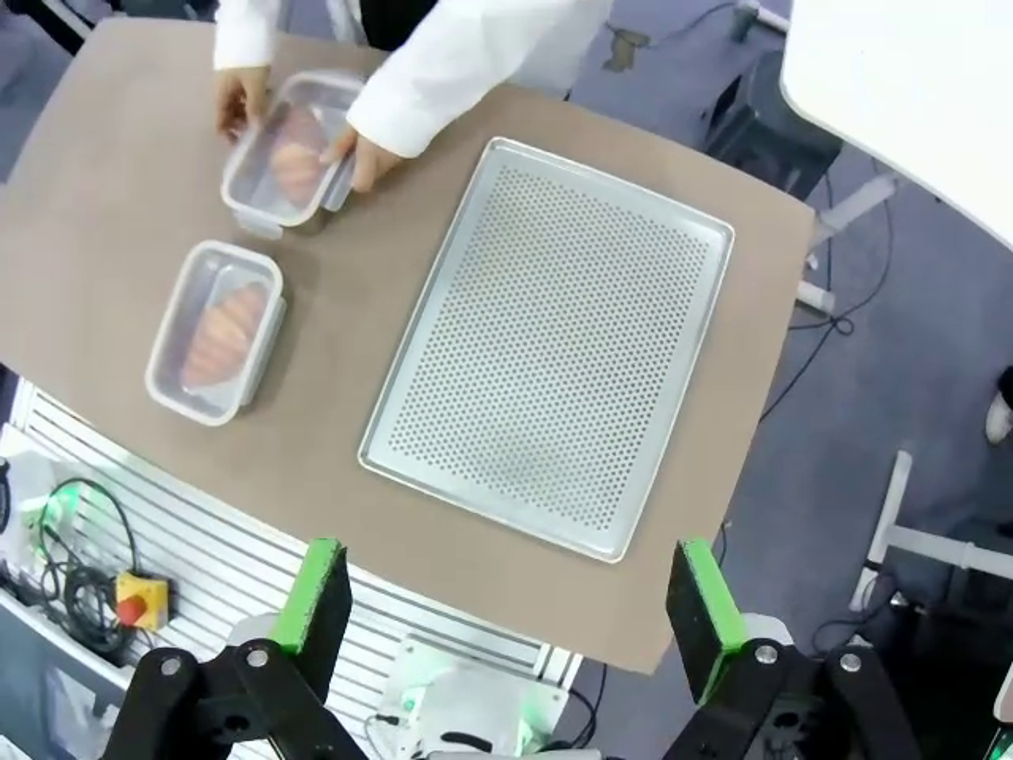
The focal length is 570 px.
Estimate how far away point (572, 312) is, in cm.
62.2
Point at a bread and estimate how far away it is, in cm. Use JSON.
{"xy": [227, 328], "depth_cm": 59.8}
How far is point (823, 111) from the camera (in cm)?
64.5
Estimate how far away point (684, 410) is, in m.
0.613
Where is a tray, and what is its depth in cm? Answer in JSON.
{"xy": [532, 391], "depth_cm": 61.6}
